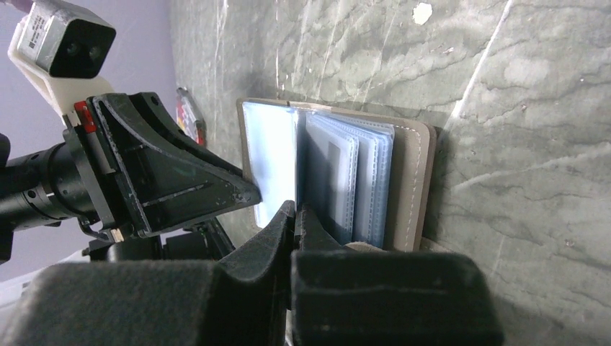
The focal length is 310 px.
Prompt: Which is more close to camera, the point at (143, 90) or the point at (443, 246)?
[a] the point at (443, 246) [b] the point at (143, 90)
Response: [a] the point at (443, 246)

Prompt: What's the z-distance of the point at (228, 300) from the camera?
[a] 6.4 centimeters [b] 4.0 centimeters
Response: [b] 4.0 centimeters

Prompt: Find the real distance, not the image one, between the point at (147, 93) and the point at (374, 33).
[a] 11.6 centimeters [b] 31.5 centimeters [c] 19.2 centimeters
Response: [c] 19.2 centimeters

